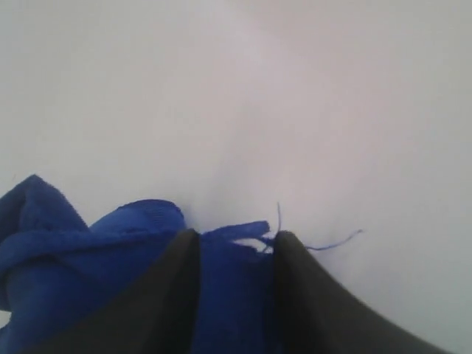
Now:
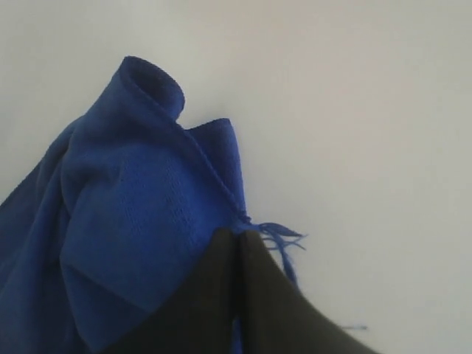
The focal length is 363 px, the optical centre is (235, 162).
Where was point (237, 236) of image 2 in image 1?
on the gripper
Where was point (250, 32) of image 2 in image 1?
[318, 67]
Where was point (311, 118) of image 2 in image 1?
[428, 216]
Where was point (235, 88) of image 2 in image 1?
[293, 156]
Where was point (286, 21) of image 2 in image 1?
[377, 42]
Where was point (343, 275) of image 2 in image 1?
out of view
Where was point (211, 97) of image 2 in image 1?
[257, 170]
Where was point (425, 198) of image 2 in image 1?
out of view
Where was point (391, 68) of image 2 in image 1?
out of view
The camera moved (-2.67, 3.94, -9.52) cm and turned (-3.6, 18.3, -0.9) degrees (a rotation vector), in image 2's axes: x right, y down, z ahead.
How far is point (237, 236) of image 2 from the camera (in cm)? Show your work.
Match in image 1: it moves with the camera, so can't triangulate
Estimated depth ≈ 11.0 cm
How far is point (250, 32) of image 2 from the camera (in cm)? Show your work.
Match in image 1: (318, 67)
Lens distortion: small
With the camera's turn undone = (318, 67) rotated by (3.6, -18.3, 0.9) degrees = (203, 45)
Parallax in x = 203 − 250 = -47 px
Pixels from centre = 203 − 235 = -32 px
Depth = (focal length × move right − pixels from centre × move ahead) / parallax = (363 × (-2.67) − (-32) × (-9.52)) / (-47) = (-969.21 − 304.64) / (-47) = -1273.85 / (-47) = 27.1 cm
